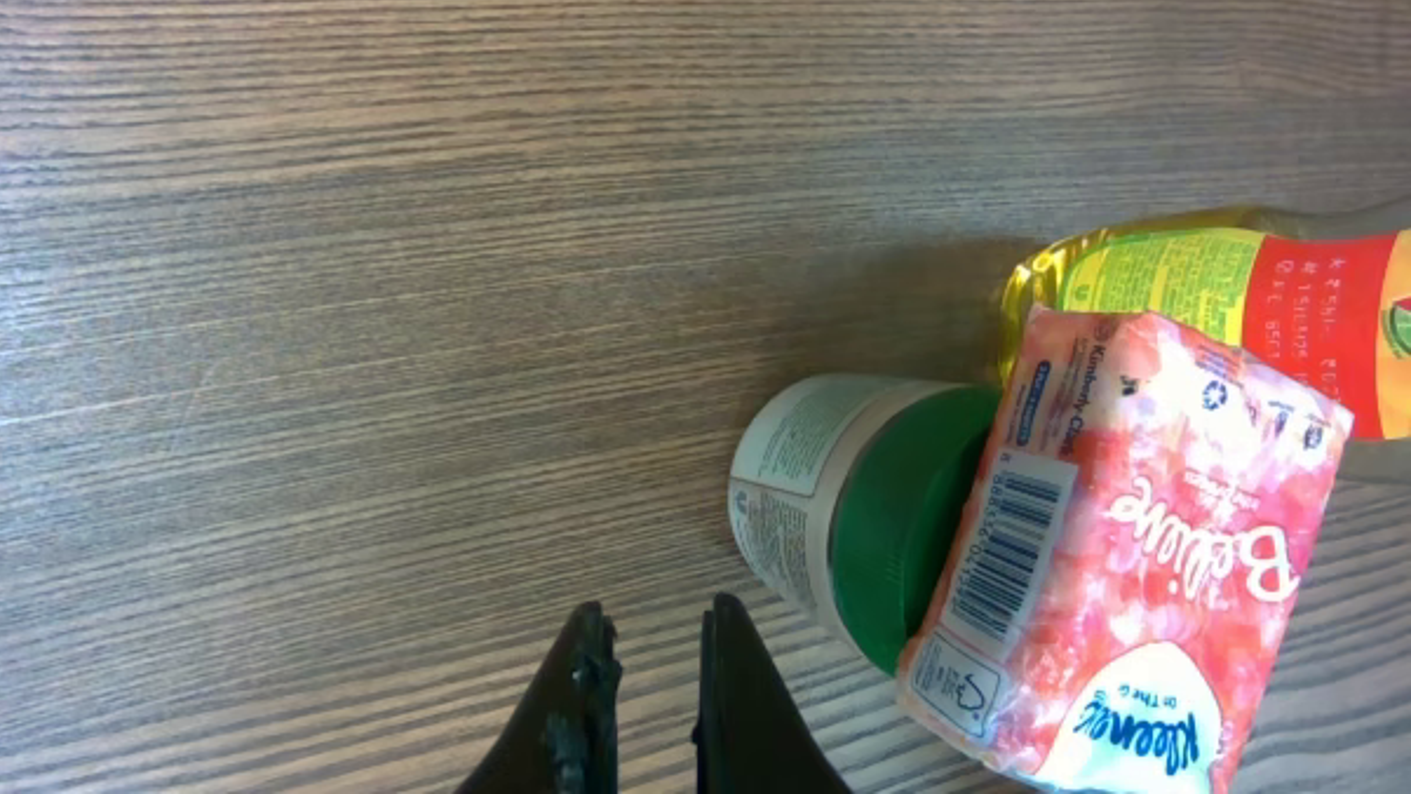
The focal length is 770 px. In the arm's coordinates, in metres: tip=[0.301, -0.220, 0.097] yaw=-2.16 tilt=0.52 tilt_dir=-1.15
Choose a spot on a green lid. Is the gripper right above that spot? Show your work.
Green lid: at (848, 513)
Spot straight below the gripper: (534, 490)
Error right in the image ≈ 0.053 m
Error up in the image ≈ 0.005 m (measured parallel to the ground, though from here the point appears below the landing spot)
Image right, in the arm's axes = (cos(yaw), sin(yaw)) = (cos(-2.16), sin(-2.16)) = (-0.556, -0.831)
Image up, in the arm's axes = (-sin(yaw), cos(yaw)) = (0.831, -0.556)
Move = error right × image right + error up × image up = 0.053 × (-0.556, -0.831) + 0.005 × (0.831, -0.556) = (-0.025, -0.047) m
Target = tip + move = (0.301, -0.220) + (-0.025, -0.047) = (0.276, -0.267) m
Length of the move = √((-0.025)² + (-0.047)²) = 0.053 m
Lined up (within 0.02 m)? 0.053 ≥ 0.02, so no
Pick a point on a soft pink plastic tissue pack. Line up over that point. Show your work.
Soft pink plastic tissue pack: at (1153, 546)
Spot straight below the gripper: (534, 490)
Error right in the image ≈ 0.082 m
Error up in the image ≈ 0.008 m (measured parallel to the ground, though from here the point appears below the landing spot)
Image right, in the arm's axes = (cos(yaw), sin(yaw)) = (cos(-2.16), sin(-2.16)) = (-0.556, -0.831)
Image up, in the arm's axes = (-sin(yaw), cos(yaw)) = (0.831, -0.556)
Move = error right × image right + error up × image up = 0.082 × (-0.556, -0.831) + 0.008 × (0.831, -0.556) = (-0.039, -0.073) m
Target = tip + move = (0.301, -0.220) + (-0.039, -0.073) = (0.262, -0.293) m
Length of the move = √((-0.039)² + (-0.073)²) = 0.083 m
Lined up already (within 0.02 m)? 0.083 ≥ 0.02, so no
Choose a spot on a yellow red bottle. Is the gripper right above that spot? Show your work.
Yellow red bottle: at (1224, 280)
Spot straight below the gripper: (534, 490)
Error right in the image ≈ 0.149 m
Error up in the image ≈ 0.055 m
Image right, in the arm's axes = (cos(yaw), sin(yaw)) = (cos(-2.16), sin(-2.16)) = (-0.556, -0.831)
Image up, in the arm's axes = (-sin(yaw), cos(yaw)) = (0.831, -0.556)
Move = error right × image right + error up × image up = 0.149 × (-0.556, -0.831) + 0.055 × (0.831, -0.556) = (-0.037, -0.154) m
Target = tip + move = (0.301, -0.220) + (-0.037, -0.154) = (0.264, -0.374) m
Length of the move = √((-0.037)² + (-0.154)²) = 0.158 m
Lined up (within 0.02 m)? 0.158 ≥ 0.02, so no
